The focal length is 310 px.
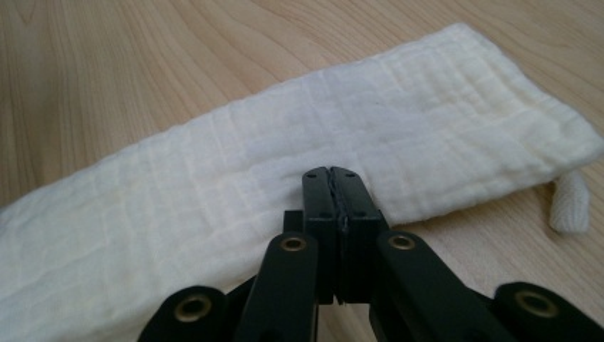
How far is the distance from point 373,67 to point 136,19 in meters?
0.14

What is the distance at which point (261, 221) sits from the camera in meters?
0.10

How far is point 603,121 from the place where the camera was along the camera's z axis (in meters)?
0.12

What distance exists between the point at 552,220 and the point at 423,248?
2.77 inches

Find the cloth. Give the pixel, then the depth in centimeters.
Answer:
(285, 164), 10.8 centimeters

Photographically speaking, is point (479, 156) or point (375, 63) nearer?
point (479, 156)

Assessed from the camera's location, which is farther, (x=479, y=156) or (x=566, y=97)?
(x=566, y=97)

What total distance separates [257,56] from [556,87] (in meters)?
0.14

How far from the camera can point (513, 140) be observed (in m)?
0.10

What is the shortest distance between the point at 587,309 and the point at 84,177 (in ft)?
0.55

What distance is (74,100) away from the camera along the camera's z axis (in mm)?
153

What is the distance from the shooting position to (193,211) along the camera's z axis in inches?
3.86

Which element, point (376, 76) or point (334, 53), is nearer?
point (376, 76)

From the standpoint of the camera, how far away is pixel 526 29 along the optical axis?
14.7 cm

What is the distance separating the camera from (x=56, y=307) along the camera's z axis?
0.292ft

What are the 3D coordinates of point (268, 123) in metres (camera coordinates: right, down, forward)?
(-0.012, -0.019, 0.119)

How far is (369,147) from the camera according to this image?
10.6 centimetres

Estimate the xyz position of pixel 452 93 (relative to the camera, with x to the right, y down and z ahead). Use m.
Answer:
(0.059, -0.031, 0.120)
